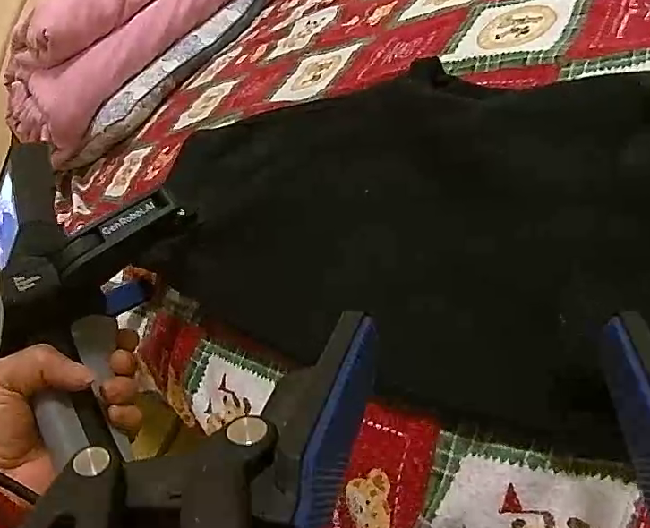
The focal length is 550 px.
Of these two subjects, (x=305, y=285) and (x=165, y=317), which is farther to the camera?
(x=165, y=317)

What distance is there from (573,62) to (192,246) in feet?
0.89

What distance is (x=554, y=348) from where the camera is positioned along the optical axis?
171 millimetres

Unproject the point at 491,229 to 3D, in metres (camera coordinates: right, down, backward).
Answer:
(0.067, -0.014, -0.215)

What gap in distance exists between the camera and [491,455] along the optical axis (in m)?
0.18

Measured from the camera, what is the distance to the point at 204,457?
0.271ft

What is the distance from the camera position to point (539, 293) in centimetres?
18.5

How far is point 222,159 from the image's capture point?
0.42 m

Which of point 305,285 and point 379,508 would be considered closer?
point 379,508

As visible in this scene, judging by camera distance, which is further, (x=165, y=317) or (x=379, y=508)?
(x=165, y=317)

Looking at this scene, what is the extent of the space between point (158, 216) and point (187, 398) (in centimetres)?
11.4

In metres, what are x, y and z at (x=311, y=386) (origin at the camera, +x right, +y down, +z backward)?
(-0.003, 0.022, -0.101)

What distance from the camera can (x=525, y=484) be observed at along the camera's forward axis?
0.17m

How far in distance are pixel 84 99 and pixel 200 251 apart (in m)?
0.47

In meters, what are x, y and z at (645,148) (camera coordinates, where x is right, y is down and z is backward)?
(0.121, -0.043, -0.181)

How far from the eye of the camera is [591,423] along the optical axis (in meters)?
0.15

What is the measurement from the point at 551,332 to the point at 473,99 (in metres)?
0.14

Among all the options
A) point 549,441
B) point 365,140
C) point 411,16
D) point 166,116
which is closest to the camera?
point 549,441

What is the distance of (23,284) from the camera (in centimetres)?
25.6

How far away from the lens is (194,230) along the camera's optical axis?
38.8 centimetres

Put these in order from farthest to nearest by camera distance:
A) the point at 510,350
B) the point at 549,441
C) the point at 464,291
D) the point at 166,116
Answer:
the point at 166,116 → the point at 464,291 → the point at 510,350 → the point at 549,441

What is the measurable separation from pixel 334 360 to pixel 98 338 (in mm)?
241

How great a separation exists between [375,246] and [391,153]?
0.179 feet
